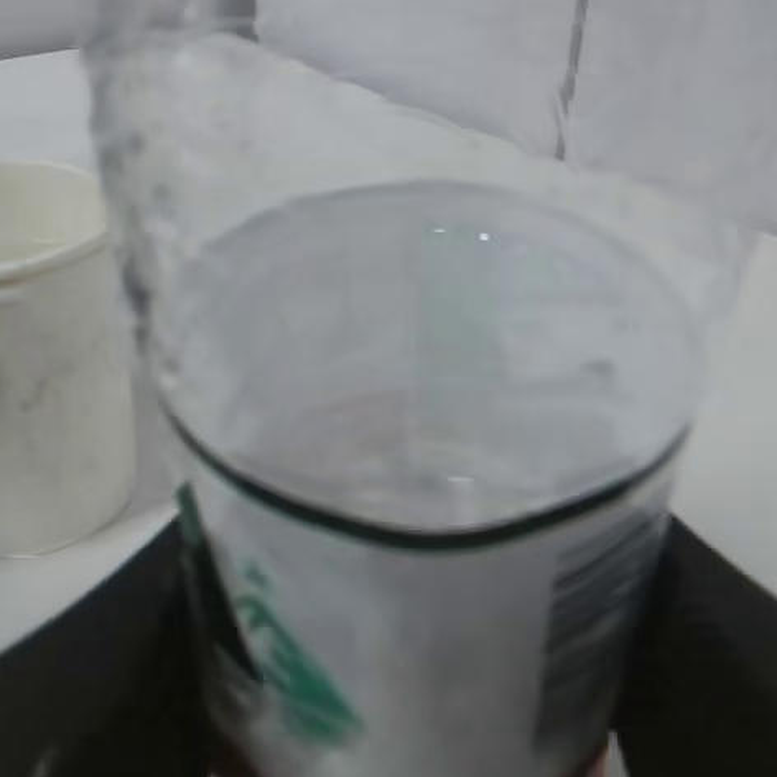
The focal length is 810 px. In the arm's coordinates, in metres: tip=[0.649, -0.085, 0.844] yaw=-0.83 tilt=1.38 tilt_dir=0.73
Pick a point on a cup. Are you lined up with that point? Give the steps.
Cup: pixel (5, 274)
Where the gripper would land if lowered vertically: below the picture
Gap right in the picture ≈ -0.088 m
Gap up in the picture ≈ 0.071 m
Picture right, in the arm's axes = (cos(yaw), sin(yaw)) = (cos(-0.83), sin(-0.83)) = (0.675, -0.738)
Picture up, in the arm's axes = (-sin(yaw), cos(yaw)) = (0.738, 0.675)
Move = gap right × picture right + gap up × picture up = -0.088 × (0.675, -0.738) + 0.071 × (0.738, 0.675) = (-0.007, 0.113) m
New position = tip + move = (0.649, -0.085) + (-0.007, 0.113) = (0.642, 0.028) m
Length of the move = √((-0.007)² + 0.113²) = 0.113 m
Lined up (within 0.02 m)? 0.113 ≥ 0.02, so no
